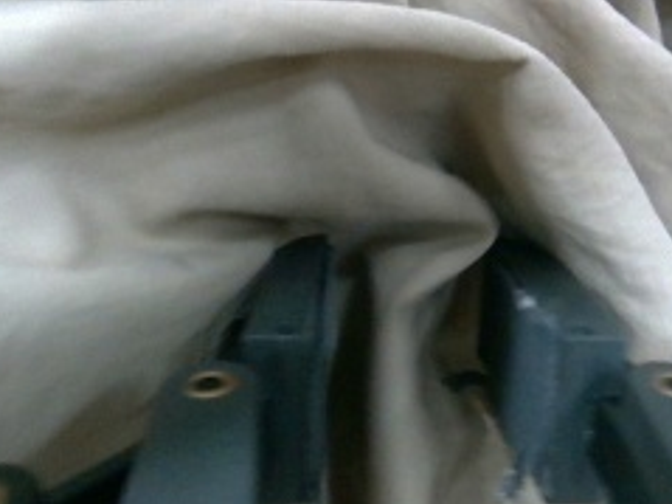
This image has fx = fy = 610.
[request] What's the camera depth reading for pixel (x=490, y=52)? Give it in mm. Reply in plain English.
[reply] Looking through the camera, pixel (x=490, y=52) is about 81 millimetres away.
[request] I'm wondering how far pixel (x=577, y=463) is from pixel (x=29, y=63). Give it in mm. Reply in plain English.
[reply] Taking depth into account, pixel (x=29, y=63) and pixel (x=577, y=463) are 85 millimetres apart.
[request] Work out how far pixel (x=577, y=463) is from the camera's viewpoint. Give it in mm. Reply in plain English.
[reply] From where the picture was taken, pixel (x=577, y=463) is about 74 millimetres away.
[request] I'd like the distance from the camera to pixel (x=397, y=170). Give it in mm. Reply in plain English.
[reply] Relative to the camera, pixel (x=397, y=170) sits at a depth of 93 millimetres.
